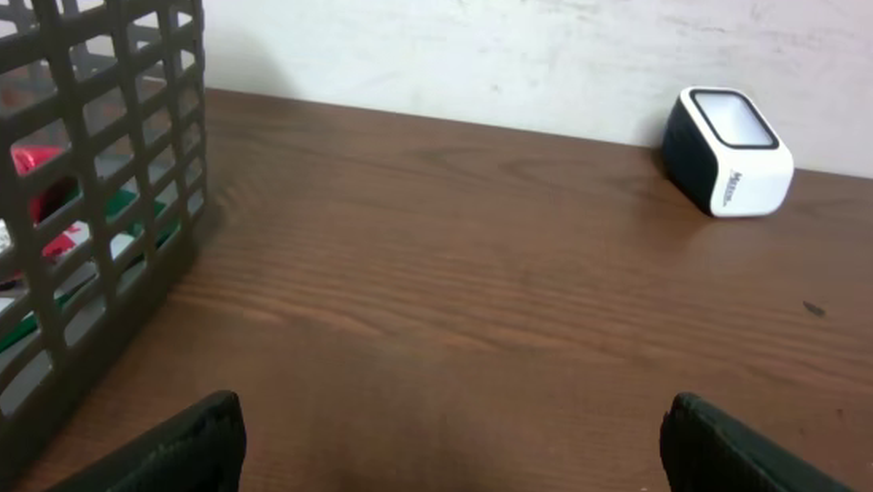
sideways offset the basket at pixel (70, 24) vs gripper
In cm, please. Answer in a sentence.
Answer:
The sideways correction needed to align the end effector with the basket at pixel (70, 24) is 13.9cm to the left.
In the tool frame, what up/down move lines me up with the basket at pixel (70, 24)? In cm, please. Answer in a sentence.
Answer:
The up/down offset of the basket at pixel (70, 24) from the tool axis, in the gripper frame, is 6.0cm up.
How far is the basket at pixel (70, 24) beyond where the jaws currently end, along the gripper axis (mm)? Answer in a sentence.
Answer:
Depth-wise, along the approach, the basket at pixel (70, 24) lies in front of the fingers by 131mm.
